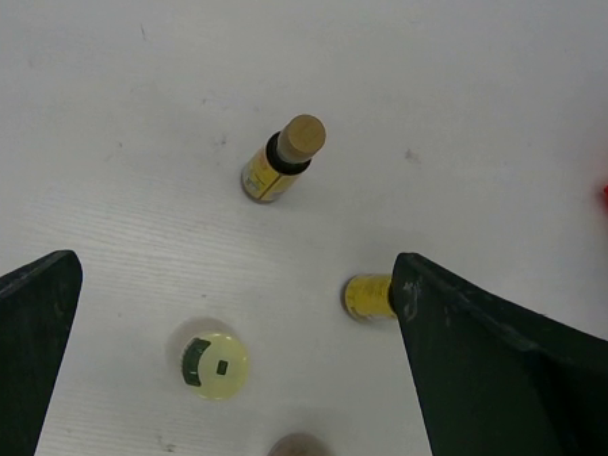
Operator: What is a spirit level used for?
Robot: A spirit level is used to check whether a surface is perfectly horizontal or vertical.
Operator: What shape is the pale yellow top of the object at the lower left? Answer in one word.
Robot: Round
Operator: Depth reading at the amber bottles at column 283, row 157, in millimeters? Just the number.
Robot: 383
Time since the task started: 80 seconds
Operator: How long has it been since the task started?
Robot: It has been 80 seconds since the task started.
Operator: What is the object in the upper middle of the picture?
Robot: It is a small bottle with a tan cap and a yellow label.
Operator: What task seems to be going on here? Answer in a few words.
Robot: Picking up small containers
